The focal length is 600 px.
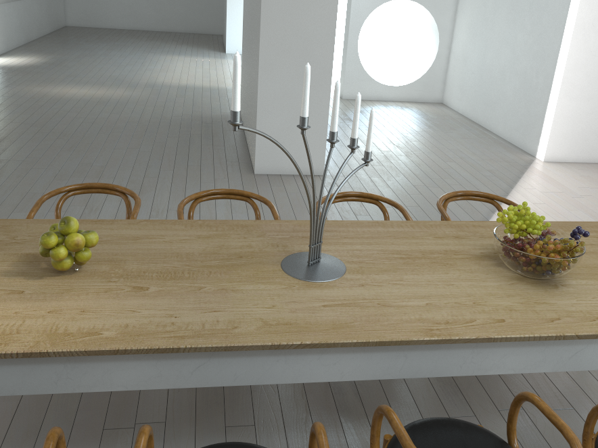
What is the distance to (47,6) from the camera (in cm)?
1513

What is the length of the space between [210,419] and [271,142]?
357 cm

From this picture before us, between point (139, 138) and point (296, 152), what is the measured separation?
204cm

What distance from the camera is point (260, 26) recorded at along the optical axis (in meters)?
5.45

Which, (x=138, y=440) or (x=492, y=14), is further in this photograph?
(x=492, y=14)

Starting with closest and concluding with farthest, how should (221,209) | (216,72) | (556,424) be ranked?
(556,424)
(221,209)
(216,72)

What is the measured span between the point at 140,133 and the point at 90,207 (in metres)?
2.36

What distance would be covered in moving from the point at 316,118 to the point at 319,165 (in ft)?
1.60

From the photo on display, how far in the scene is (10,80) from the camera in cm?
946

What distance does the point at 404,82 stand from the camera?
33.2 feet

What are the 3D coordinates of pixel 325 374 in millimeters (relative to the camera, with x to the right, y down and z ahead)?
(88, 508, 2036)

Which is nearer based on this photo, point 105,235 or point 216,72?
point 105,235

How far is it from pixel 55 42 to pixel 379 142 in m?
9.73

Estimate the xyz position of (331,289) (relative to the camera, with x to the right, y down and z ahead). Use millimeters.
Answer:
(121, 247, 2258)

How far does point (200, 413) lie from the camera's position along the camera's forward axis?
9.05 feet

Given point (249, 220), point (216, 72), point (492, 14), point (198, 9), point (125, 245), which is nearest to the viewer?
point (125, 245)

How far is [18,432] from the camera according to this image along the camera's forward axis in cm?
258

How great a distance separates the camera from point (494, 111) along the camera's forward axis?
833 cm

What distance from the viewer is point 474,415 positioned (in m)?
2.86

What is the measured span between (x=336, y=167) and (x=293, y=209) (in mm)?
1346

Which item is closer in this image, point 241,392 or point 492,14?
point 241,392

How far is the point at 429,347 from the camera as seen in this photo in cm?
206

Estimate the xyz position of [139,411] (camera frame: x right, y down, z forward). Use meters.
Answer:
(-0.72, 0.85, 2.75)
